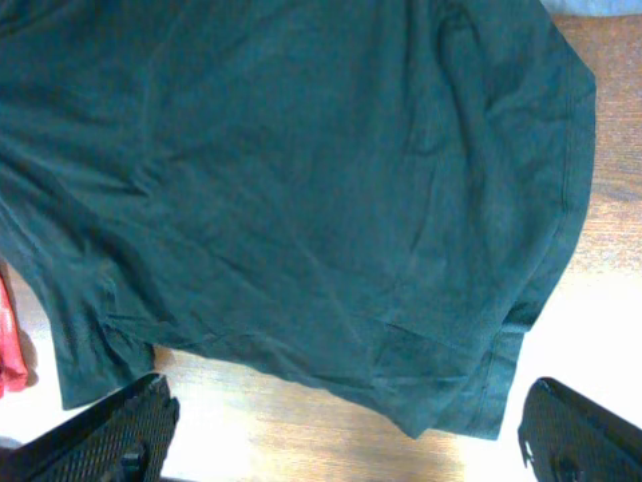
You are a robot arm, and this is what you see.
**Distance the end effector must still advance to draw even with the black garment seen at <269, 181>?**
The black garment seen at <269, 181> is 34.1 centimeters ahead.

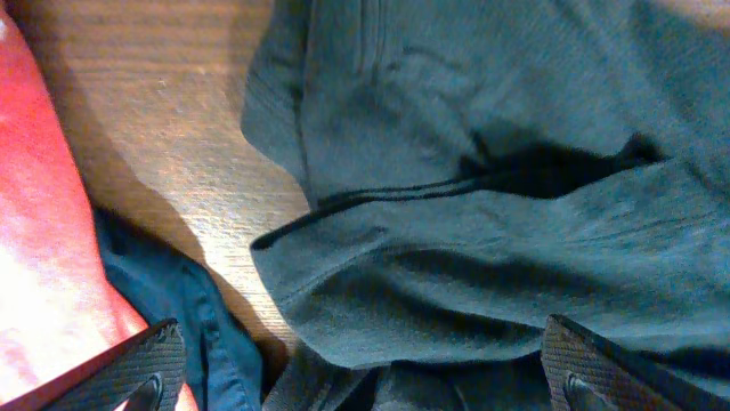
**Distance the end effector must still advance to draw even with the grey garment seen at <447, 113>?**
The grey garment seen at <447, 113> is 7.1 centimeters ahead.

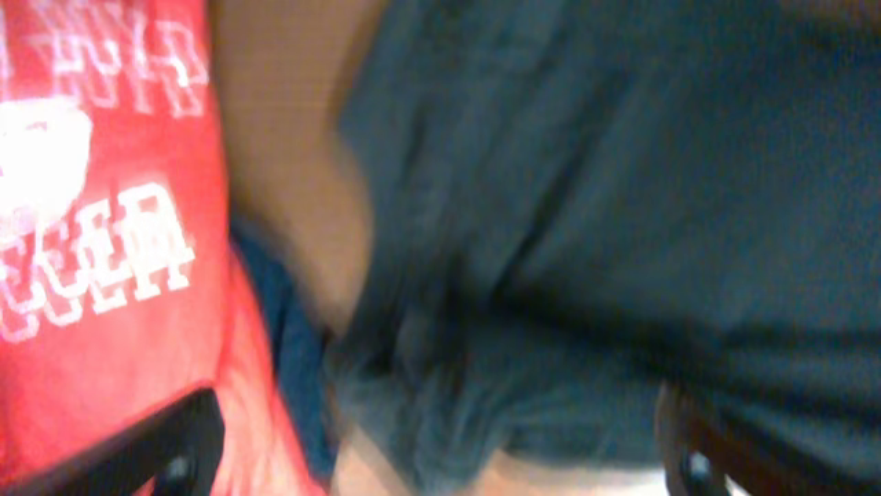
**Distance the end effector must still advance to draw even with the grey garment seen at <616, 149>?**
The grey garment seen at <616, 149> is 19.8 centimeters ahead.

